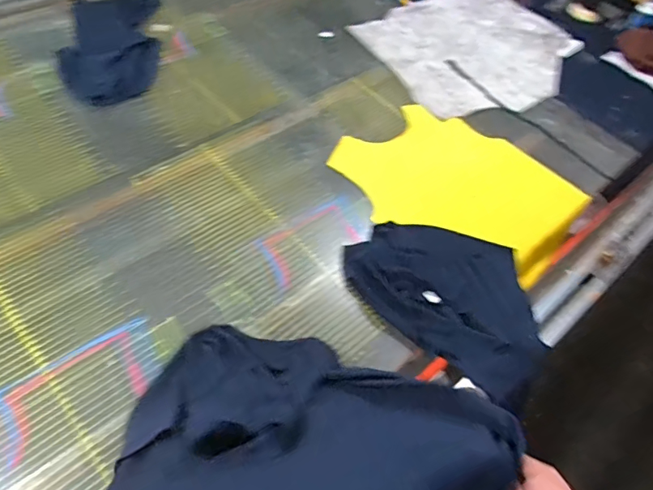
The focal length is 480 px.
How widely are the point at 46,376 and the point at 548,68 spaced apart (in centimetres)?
126.2

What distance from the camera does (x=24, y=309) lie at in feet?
2.194

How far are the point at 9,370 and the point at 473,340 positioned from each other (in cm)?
62.3

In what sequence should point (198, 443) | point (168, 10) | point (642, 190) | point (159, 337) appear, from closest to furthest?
point (198, 443) → point (159, 337) → point (642, 190) → point (168, 10)

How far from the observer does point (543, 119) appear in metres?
1.091

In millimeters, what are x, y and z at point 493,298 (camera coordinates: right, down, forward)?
(263, 83, 751)

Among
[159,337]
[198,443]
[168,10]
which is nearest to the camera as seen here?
[198,443]

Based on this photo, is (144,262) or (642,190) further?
(642,190)

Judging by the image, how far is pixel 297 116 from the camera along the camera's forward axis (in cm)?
101.5

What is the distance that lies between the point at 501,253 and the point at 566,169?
0.391m

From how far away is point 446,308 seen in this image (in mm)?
720

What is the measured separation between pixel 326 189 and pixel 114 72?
53.2 cm

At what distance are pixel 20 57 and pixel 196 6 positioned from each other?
40.8 centimetres

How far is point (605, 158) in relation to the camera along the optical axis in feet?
3.314

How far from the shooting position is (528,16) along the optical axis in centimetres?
137.0

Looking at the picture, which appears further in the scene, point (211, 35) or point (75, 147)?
point (211, 35)

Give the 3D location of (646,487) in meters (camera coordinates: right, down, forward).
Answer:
(0.943, 0.714, 1.411)

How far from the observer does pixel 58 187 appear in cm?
79.4

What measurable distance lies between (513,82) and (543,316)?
0.735 meters

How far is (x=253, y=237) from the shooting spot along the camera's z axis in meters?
0.781

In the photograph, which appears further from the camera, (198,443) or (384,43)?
(384,43)

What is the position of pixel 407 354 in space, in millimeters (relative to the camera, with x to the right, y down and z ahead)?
(115, 156, 683)

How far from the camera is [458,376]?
2.215ft
